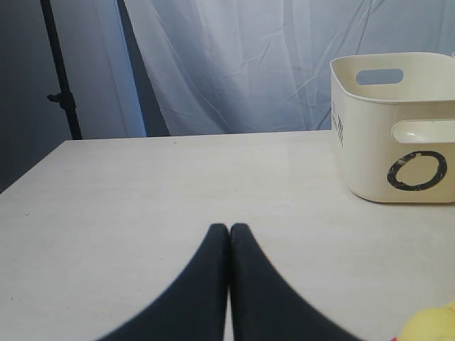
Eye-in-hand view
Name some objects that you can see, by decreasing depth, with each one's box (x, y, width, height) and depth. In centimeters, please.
1. white plastic sheet: [124, 0, 331, 135], 83.4 cm
2. black tripod stand: [41, 0, 41, 140], 80.3 cm
3. beige plastic basket: [331, 53, 124, 149], 38.6 cm

